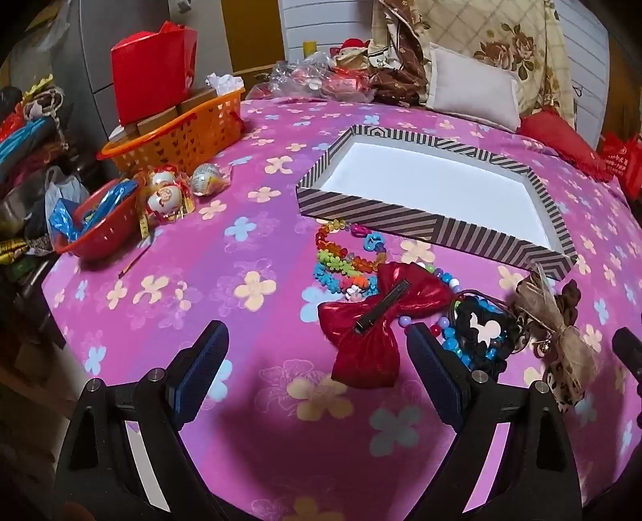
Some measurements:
From where this photo was taken, how far away is the surface at (218, 343)?
Answer: 9.6cm
The surface at (336, 102) is it farther from camera than the surface at (425, 286)? Yes or no?
Answer: yes
Check whether the distance from the camera to the surface at (308, 406) exceeds 10cm. Yes or no?
Answer: yes
whats closer to the camera the surface at (431, 142) or the surface at (399, 275)
Answer: the surface at (399, 275)
Estimate depth: the surface at (516, 348).
Answer: 14.3cm
